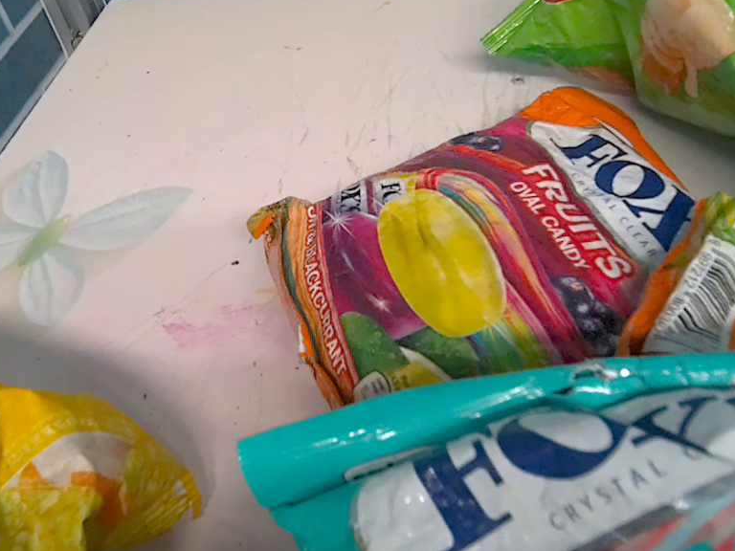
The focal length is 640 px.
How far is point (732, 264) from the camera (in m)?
0.16
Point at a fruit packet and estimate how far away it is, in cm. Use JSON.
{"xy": [477, 262], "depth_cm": 18.1}
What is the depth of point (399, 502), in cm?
10.7
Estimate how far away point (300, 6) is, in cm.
39.1
